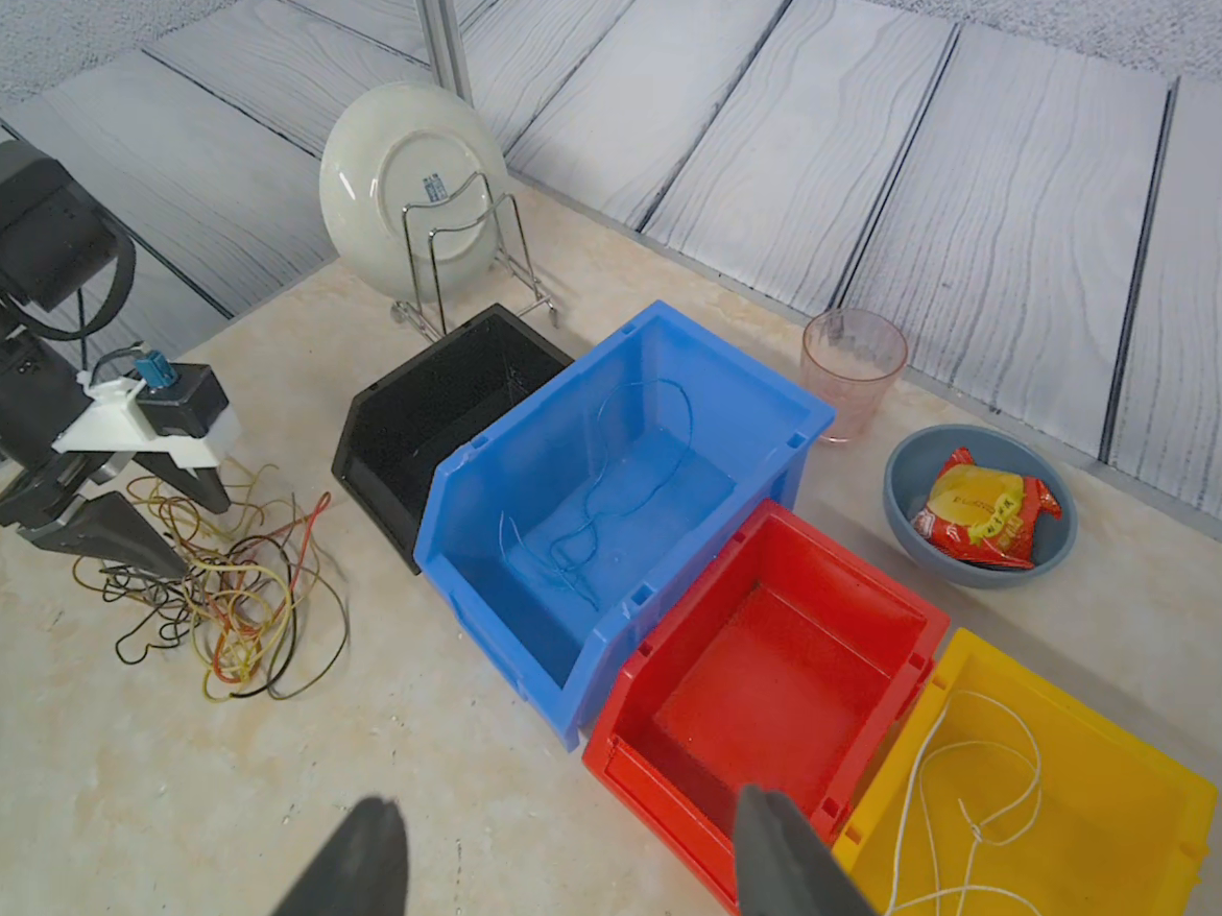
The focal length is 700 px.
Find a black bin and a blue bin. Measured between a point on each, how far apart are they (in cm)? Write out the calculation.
Black bin: pixel (430, 407), depth ≈ 56.6 cm
Blue bin: pixel (582, 511), depth ≈ 52.6 cm
Offset in the image plane ≈ 14.2 cm
Depth offset = 56.6 - 52.6 = 4.0 cm
Distance = √(offset in the image plane² + depth offset²) = √(14.2² + 4.0²) = 14.8 cm
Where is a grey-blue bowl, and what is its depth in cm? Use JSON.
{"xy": [924, 451], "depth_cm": 50.1}
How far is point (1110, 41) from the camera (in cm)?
39.6
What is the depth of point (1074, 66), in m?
0.41
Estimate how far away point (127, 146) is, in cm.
62.9
